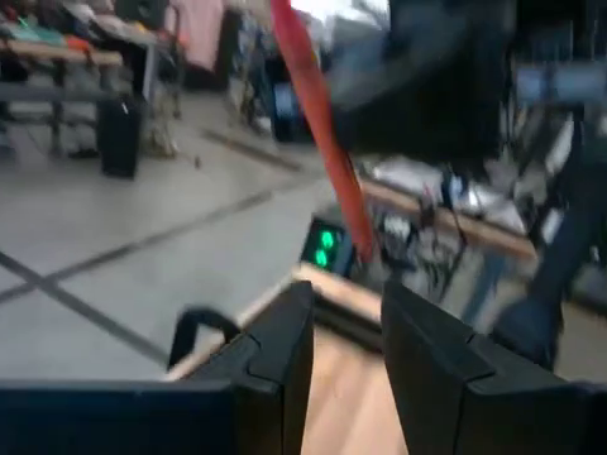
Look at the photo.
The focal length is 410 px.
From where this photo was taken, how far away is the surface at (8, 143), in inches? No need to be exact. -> 135 in
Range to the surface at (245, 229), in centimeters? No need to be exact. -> 314 cm
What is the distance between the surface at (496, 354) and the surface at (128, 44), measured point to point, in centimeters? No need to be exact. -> 437 cm
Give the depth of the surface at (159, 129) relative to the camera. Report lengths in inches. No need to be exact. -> 178 in
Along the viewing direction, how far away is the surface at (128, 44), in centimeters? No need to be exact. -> 376 cm
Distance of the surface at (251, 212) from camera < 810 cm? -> yes
